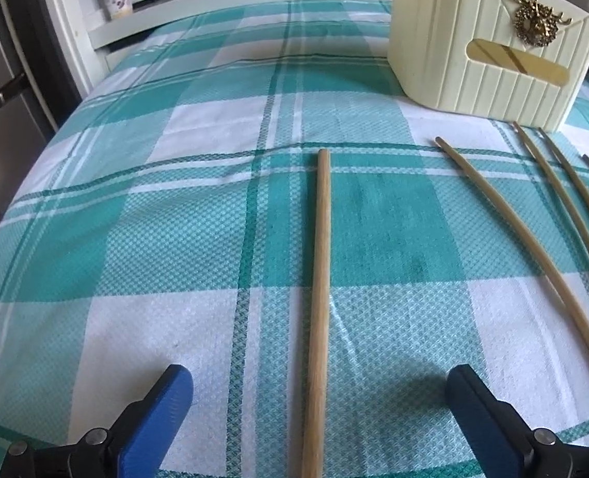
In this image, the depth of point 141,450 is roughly 6.6 centimeters.
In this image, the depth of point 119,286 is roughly 13.7 centimeters.
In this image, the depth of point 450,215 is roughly 14.9 centimeters.
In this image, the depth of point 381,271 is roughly 13.2 centimeters.
